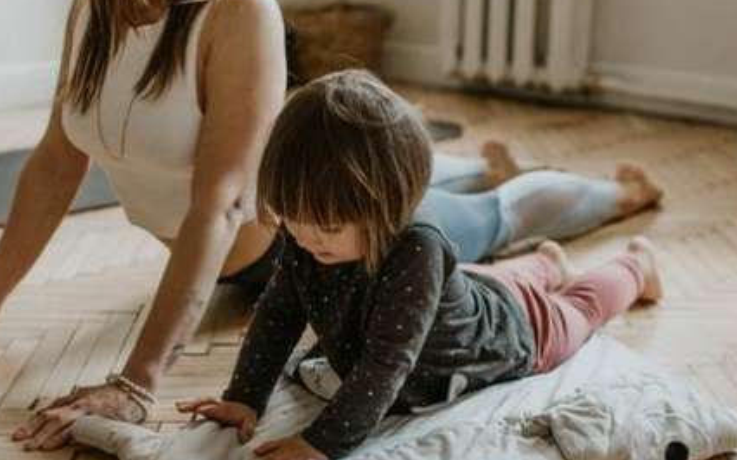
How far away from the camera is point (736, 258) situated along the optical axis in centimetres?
269

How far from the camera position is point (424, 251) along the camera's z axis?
158 centimetres

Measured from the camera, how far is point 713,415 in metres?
1.73

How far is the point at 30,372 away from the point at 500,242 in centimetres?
97

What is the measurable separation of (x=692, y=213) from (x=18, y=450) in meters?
1.86

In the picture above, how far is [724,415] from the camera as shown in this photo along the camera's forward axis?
1740 mm

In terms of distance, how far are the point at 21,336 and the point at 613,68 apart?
2.67 meters

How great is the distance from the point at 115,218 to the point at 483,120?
1.61 metres

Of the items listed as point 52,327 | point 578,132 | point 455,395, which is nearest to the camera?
point 455,395

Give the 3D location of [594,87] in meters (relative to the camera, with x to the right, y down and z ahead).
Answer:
(0.76, -0.48, 4.32)

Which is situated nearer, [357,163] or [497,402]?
[357,163]

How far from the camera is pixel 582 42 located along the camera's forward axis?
426 cm

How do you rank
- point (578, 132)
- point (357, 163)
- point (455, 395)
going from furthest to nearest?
point (578, 132)
point (455, 395)
point (357, 163)

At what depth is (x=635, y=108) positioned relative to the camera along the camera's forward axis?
4.35 m

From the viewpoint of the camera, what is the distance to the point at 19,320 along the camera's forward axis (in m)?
2.22

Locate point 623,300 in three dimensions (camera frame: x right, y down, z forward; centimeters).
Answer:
(43, 12, 217)

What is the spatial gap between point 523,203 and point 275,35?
35.6 inches

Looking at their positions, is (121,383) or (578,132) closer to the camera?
(121,383)

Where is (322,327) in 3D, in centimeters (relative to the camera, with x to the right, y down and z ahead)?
(-6, 13, 168)

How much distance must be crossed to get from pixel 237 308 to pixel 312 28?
7.57 ft

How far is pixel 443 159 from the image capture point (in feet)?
8.92

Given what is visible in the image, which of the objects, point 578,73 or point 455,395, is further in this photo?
point 578,73

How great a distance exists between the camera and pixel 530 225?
262cm
